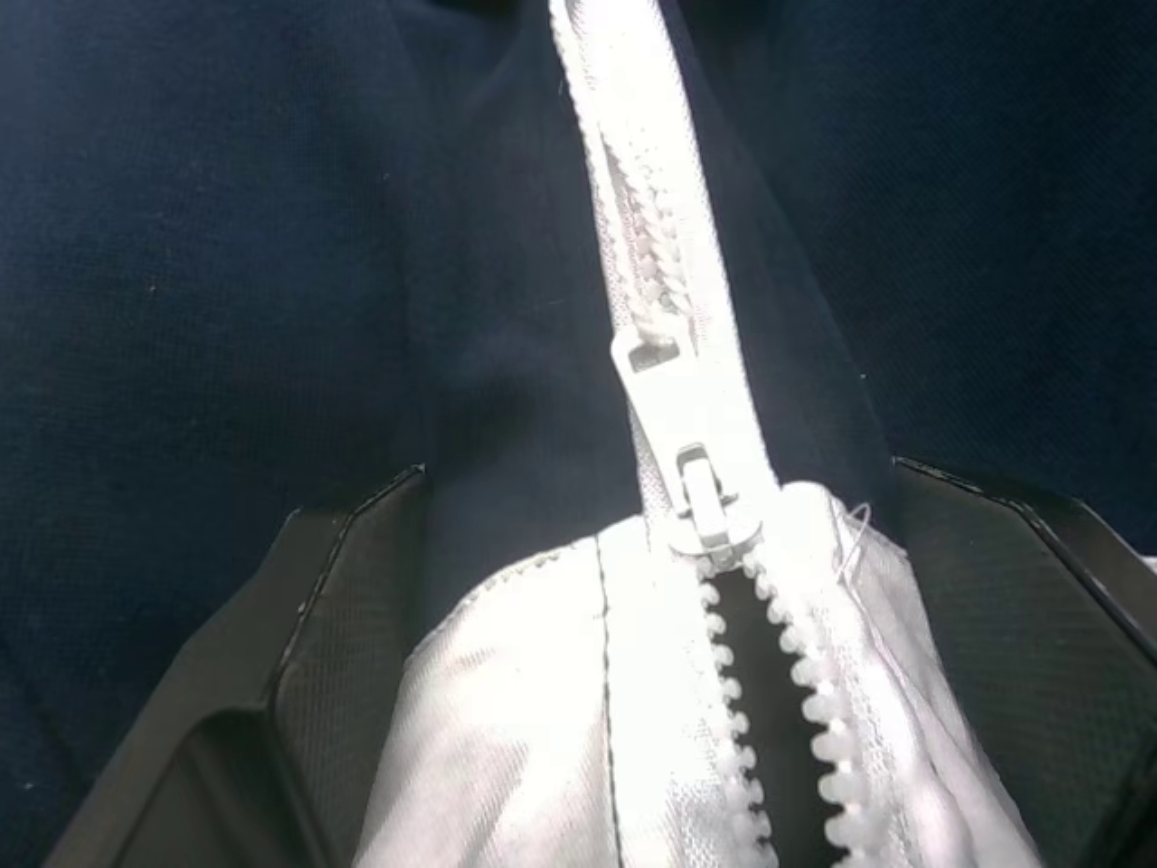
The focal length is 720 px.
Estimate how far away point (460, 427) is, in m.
0.10
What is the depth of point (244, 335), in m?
0.09
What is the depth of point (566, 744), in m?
0.07
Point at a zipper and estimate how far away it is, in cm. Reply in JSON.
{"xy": [709, 483], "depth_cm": 8.9}
